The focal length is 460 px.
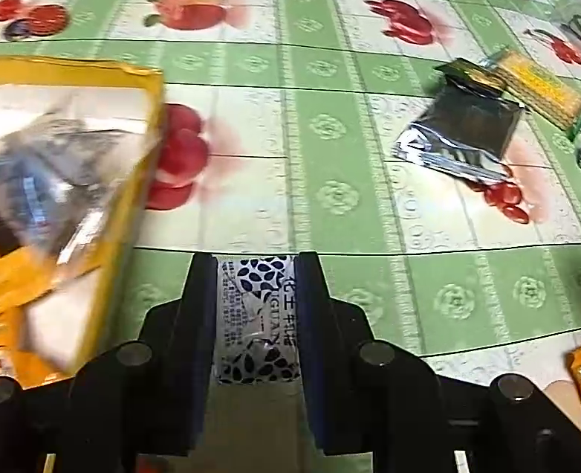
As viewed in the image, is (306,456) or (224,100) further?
(224,100)

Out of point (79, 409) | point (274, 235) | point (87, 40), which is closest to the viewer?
point (79, 409)

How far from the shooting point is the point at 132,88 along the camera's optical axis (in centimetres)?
24.2

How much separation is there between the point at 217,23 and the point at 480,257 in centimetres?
27.7

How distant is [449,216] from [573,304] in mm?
95

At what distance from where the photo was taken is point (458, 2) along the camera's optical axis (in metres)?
0.450

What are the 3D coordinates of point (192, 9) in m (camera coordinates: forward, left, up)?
(0.363, 0.086, 0.199)

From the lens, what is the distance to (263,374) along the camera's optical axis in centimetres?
11.4

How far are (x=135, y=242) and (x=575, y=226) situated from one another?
0.273 m

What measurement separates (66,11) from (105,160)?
26.4cm

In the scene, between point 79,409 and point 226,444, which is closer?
point 79,409

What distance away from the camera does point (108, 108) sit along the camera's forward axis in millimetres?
255

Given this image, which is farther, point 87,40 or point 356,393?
point 87,40

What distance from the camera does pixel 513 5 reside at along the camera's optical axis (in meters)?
0.472

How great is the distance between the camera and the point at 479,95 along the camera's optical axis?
28.9 cm

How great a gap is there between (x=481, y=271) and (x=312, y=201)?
103 mm

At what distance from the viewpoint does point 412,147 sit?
0.909 feet

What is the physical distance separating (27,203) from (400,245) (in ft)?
0.605

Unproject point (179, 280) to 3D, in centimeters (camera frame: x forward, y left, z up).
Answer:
(21.4, 5.2, -2.2)

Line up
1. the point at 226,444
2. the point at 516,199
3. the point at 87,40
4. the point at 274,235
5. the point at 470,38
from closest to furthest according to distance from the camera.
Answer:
the point at 226,444, the point at 274,235, the point at 516,199, the point at 87,40, the point at 470,38

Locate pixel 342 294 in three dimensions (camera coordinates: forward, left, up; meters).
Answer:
(0.222, -0.025, -0.028)

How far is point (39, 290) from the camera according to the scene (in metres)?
0.185

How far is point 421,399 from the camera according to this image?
72 mm
